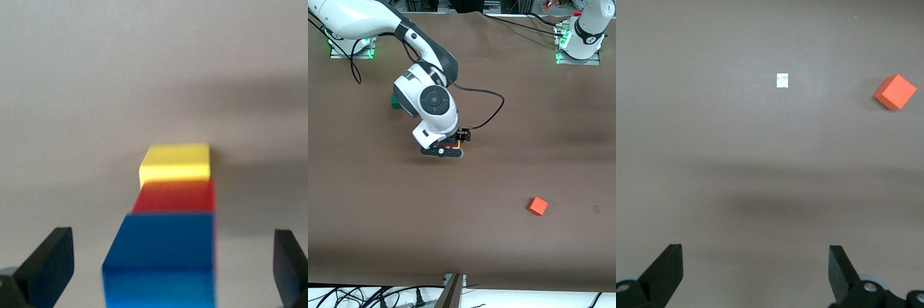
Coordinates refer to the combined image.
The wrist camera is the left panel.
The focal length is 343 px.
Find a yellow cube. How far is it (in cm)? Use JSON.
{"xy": [175, 161], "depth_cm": 25.0}
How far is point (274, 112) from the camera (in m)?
0.28
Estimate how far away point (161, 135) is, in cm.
28.5
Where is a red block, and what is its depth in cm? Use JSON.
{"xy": [175, 197], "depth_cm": 21.4}
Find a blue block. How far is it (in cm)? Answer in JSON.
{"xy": [163, 267], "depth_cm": 14.5}
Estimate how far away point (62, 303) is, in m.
0.33
